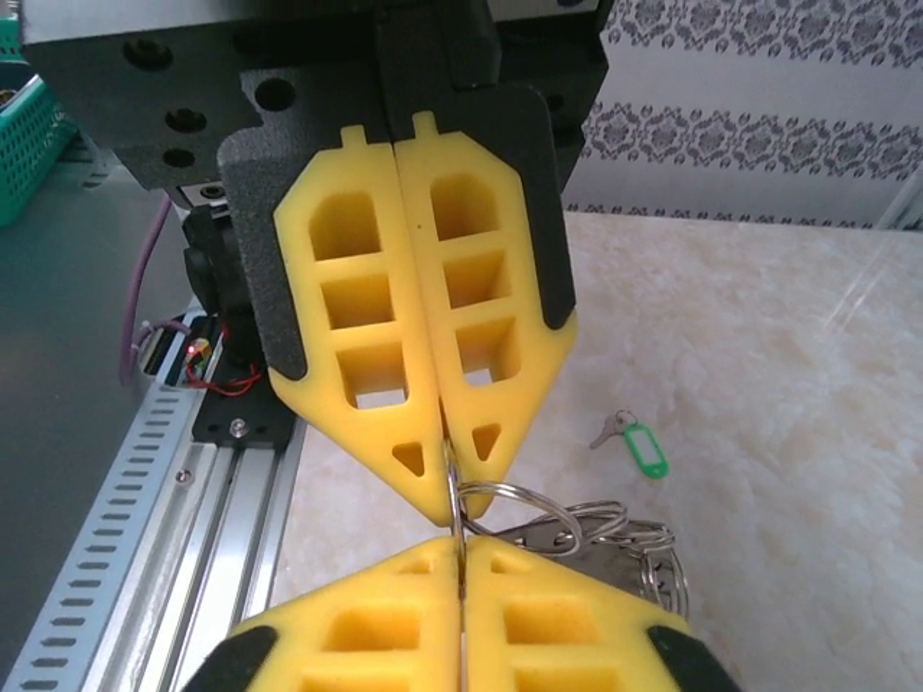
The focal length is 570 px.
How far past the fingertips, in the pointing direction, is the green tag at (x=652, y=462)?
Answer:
0.283 metres forward.
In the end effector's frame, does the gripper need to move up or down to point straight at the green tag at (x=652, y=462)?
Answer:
You'd move down.
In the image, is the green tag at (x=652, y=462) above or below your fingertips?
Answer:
In the image, the green tag at (x=652, y=462) is above the fingertips.
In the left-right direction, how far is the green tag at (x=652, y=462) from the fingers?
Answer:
From here, 0.146 metres to the right.
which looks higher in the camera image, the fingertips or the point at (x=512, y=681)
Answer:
The fingertips are higher in the camera image.
